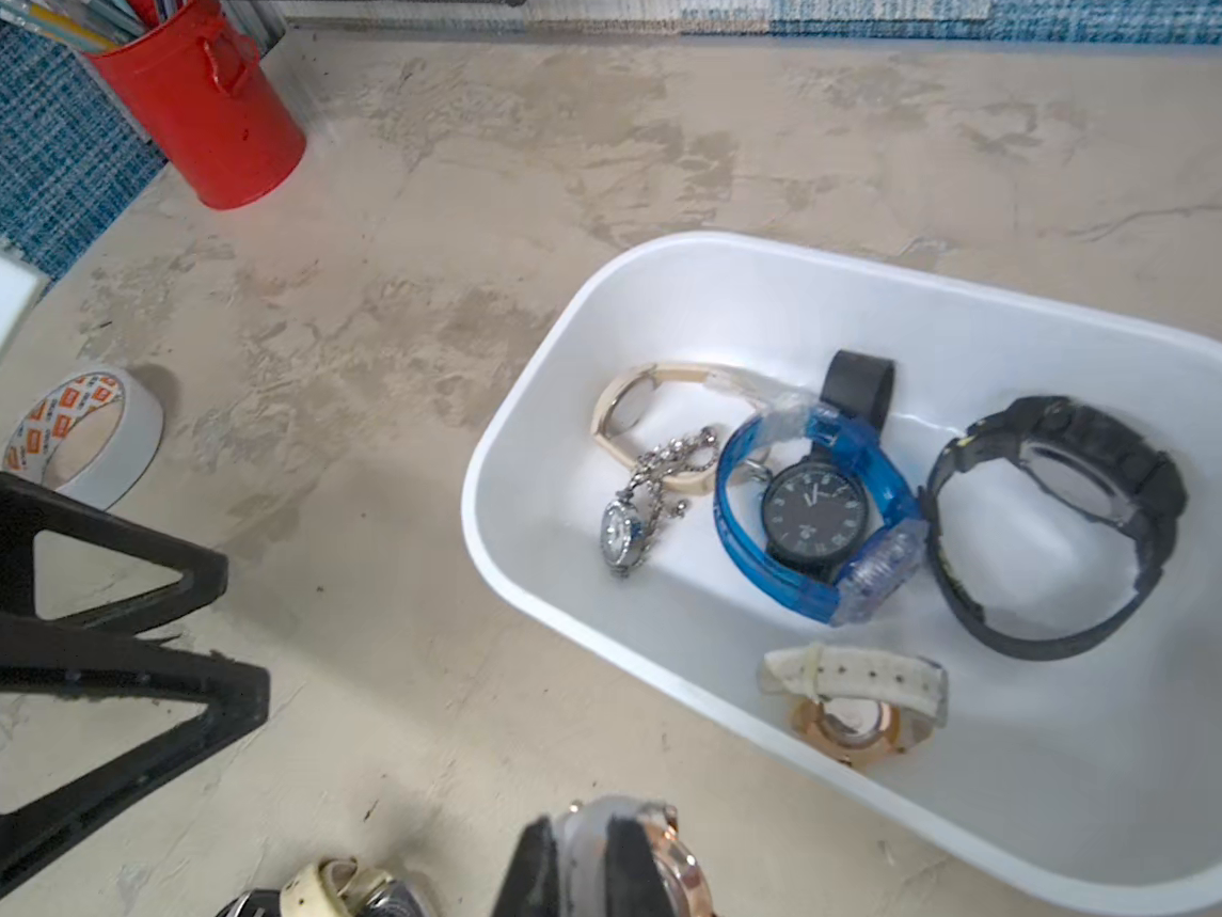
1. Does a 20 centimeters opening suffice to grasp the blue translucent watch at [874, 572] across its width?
yes
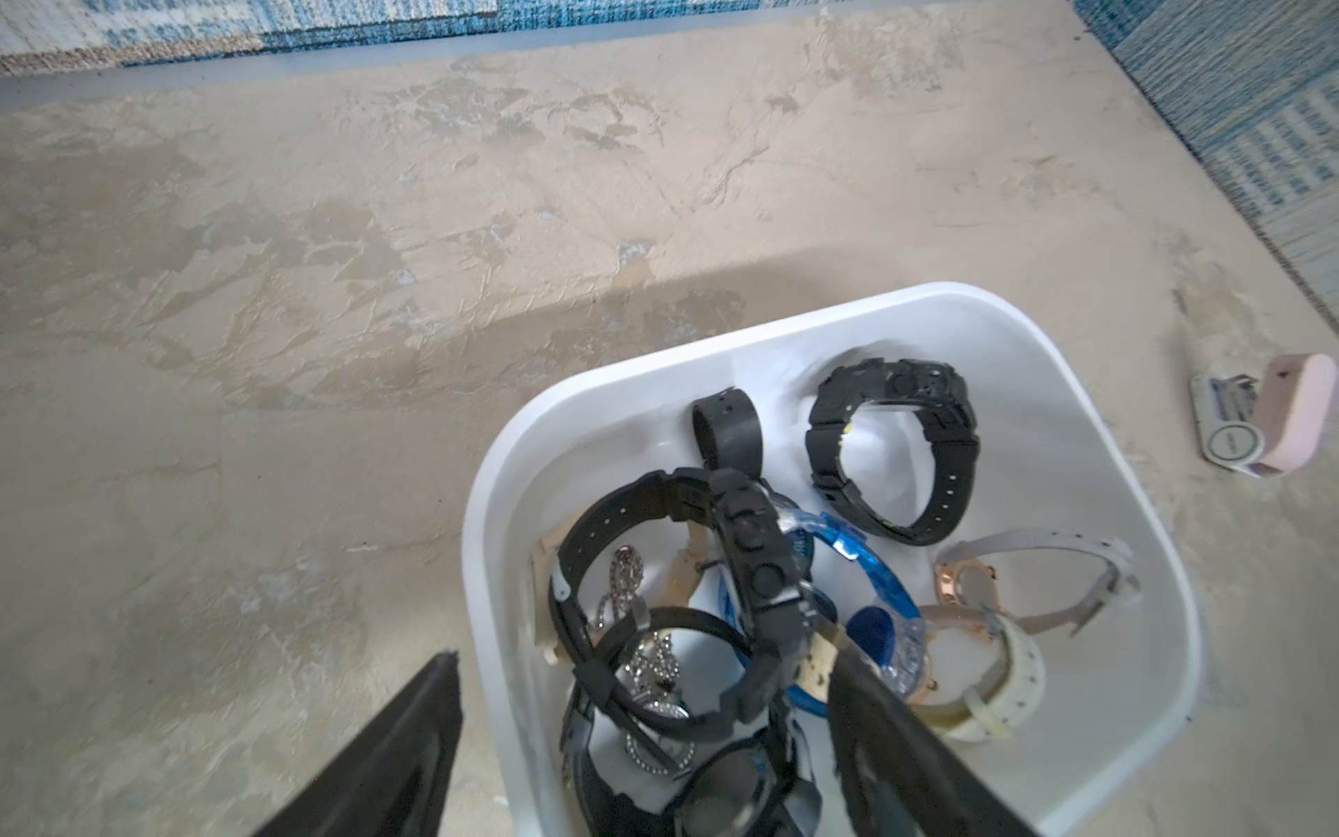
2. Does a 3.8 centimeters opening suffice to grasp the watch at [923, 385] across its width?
no
